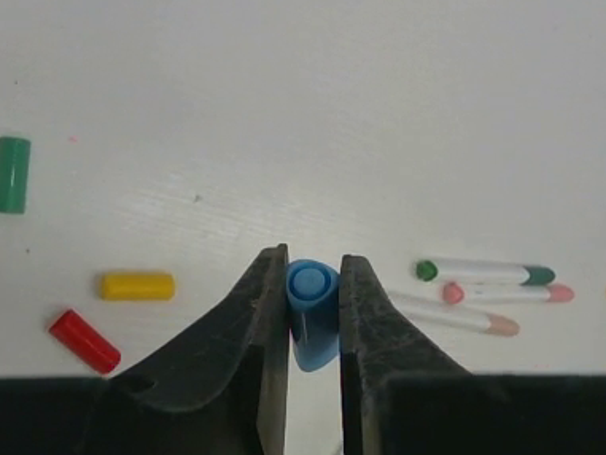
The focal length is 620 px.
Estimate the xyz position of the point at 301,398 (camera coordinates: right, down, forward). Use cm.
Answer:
(0.0, 9.0, 33.4)

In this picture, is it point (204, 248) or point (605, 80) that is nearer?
point (204, 248)

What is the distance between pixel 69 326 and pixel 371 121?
192 millimetres

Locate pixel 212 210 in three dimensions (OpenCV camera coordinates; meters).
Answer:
(-0.043, -0.008, 0.305)

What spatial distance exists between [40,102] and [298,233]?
0.14m

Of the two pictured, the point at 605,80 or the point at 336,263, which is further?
the point at 605,80

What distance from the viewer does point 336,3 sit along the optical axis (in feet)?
1.12

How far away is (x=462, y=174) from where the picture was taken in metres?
0.39

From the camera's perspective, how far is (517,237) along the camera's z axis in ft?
1.39

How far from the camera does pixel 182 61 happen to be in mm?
295

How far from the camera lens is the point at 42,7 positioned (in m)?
0.26

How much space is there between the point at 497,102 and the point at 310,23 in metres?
0.15

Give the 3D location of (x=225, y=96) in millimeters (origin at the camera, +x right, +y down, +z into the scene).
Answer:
(-38, -65, 307)

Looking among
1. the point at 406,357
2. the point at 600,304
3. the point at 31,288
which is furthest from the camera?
the point at 600,304

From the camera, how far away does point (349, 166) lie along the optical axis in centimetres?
34.7

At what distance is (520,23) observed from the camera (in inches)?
16.63

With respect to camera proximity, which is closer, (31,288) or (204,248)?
(31,288)

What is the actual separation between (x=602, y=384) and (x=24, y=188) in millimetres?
260

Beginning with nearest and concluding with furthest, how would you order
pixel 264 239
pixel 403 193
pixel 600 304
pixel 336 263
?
pixel 264 239 → pixel 336 263 → pixel 403 193 → pixel 600 304

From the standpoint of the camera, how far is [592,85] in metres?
0.47

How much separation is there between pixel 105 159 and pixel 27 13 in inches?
2.67

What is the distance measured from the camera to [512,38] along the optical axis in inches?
16.43

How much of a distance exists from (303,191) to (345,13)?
10.5 cm
